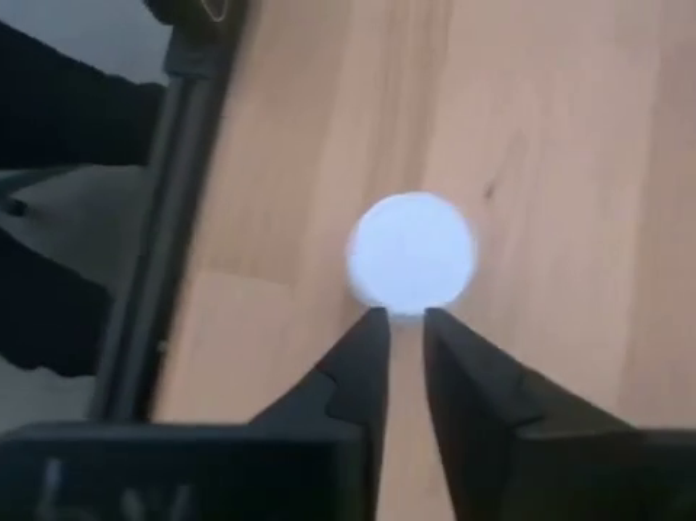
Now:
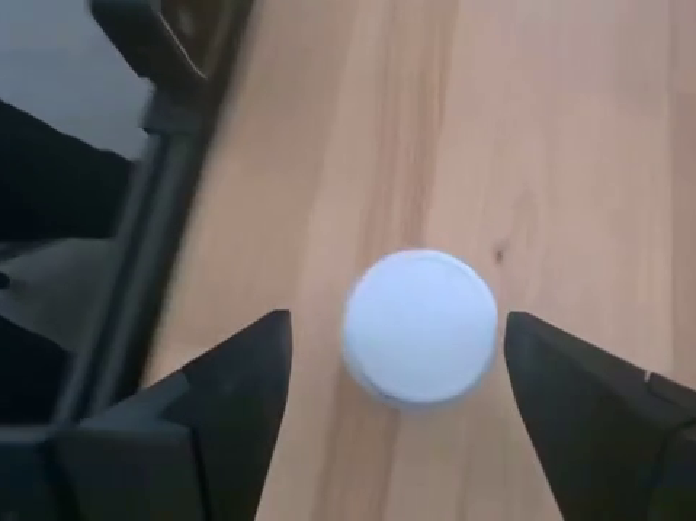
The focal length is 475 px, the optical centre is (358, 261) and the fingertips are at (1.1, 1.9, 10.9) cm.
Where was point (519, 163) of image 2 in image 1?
[514, 107]
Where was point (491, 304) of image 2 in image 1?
[471, 245]
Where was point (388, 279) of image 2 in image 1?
[390, 219]
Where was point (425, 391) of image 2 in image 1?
[415, 308]
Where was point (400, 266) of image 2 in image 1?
[397, 208]
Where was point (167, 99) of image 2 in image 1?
[188, 44]
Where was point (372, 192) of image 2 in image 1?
[377, 135]
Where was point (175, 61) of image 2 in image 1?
[193, 6]
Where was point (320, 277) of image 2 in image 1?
[329, 214]
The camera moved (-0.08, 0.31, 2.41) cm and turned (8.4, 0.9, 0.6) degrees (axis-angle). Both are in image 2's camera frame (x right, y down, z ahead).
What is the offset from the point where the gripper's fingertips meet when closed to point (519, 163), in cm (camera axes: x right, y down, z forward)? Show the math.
In image 1: (514, 107)
Lens distortion: small
Corrected for the turn = (514, 107) rotated by (-8.4, -0.9, -0.6) degrees = (499, 180)
Parallax in x = 499 - 519 = -20 px
Pixels from centre = 499 - 358 = 141 px
Depth = (focal length * move right - pixels from centre * move ahead) / parallax = (475 * (-0.08) - 141 * 2.41) / (-20) = (-38 - 339.81) / (-20) = -377.81 / (-20) = 18.9 cm
Right of the camera = (x - centre x) * depth / focal length = (519 - 358) * 18.9 / 475 = 6.4 cm
Down from the camera = (y - centre y) * depth / focal length = (163 - 261) * 18.9 / 475 = -3.9 cm
Offset = (right, down, depth) - fingertips = (6.4, -3.9, 18.9) - (1.1, 1.9, 10.9) = (5.3, -5.8, 8.0) cm
Is that point where the fingertips would close? no
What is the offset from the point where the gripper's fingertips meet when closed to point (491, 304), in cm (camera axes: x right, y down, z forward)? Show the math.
In image 1: (471, 245)
Lens distortion: small
Corrected for the turn = (471, 245) rotated by (-8.4, -0.9, -0.6) degrees = (464, 314)
Parallax in x = 464 - 491 = -27 px
Pixels from centre = 464 - 358 = 106 px
Depth = (focal length * move right - pixels from centre * move ahead) / parallax = (475 * (-0.08) - 106 * 2.41) / (-27) = (-38 - 255.46) / (-27) = -293.46 / (-27) = 10.9 cm
Right of the camera = (x - centre x) * depth / focal length = (491 - 358) * 10.9 / 475 = 3.1 cm
Down from the camera = (y - centre y) * depth / focal length = (304 - 261) * 10.9 / 475 = 1.0 cm
Offset = (right, down, depth) - fingertips = (3.1, 1.0, 10.9) - (1.1, 1.9, 10.9) = (2.0, -0.9, 0.0) cm
Is that point where the fingertips would close? maybe
